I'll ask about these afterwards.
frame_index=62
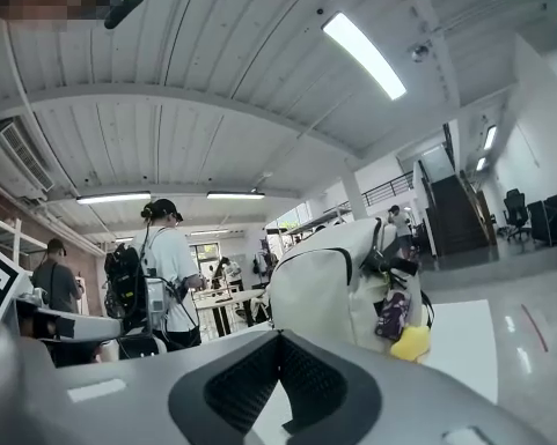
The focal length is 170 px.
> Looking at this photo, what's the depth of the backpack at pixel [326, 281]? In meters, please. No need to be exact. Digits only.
0.3
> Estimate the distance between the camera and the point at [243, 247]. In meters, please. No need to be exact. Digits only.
4.9
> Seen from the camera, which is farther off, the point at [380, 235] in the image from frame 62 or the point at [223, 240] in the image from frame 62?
point at [223, 240] in the image from frame 62
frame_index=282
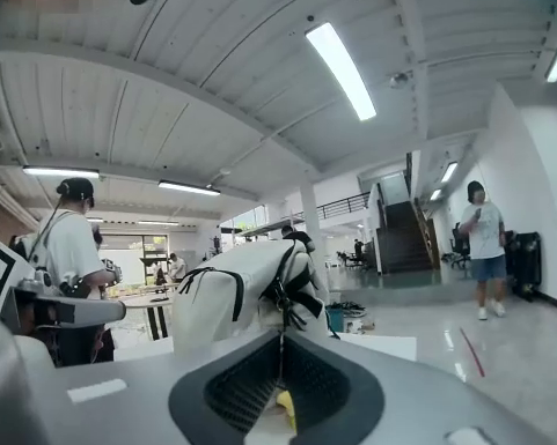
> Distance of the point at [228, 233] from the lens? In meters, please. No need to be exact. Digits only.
4.8
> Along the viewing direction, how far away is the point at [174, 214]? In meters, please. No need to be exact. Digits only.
4.2
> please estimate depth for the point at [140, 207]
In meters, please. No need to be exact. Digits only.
3.9
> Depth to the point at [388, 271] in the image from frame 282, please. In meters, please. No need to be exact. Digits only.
4.1
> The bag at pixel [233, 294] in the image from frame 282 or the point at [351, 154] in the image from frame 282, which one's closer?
bag at pixel [233, 294] in the image from frame 282
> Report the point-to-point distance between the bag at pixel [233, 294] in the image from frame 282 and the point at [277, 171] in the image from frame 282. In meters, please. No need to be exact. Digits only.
3.5
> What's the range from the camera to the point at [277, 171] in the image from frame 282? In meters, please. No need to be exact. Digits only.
3.6
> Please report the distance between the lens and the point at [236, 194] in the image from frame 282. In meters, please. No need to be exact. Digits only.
4.1
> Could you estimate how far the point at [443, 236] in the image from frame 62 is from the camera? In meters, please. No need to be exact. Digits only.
3.6
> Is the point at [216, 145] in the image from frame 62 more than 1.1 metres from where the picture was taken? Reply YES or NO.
YES.
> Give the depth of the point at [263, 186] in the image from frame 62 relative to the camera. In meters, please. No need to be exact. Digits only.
4.0
